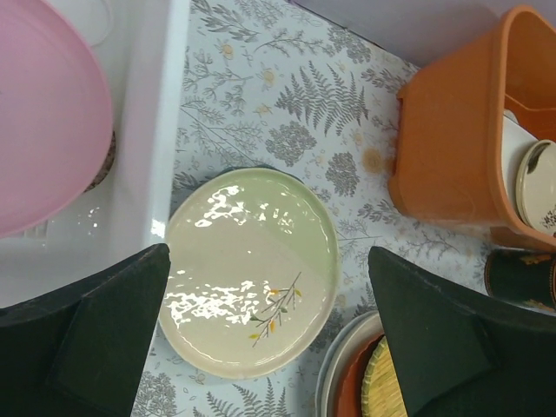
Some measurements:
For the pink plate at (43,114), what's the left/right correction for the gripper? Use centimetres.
Left by 16.9cm
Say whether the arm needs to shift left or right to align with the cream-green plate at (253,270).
Left
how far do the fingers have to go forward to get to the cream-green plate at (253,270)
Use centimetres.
9.4cm
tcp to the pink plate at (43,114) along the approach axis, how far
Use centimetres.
13.3cm
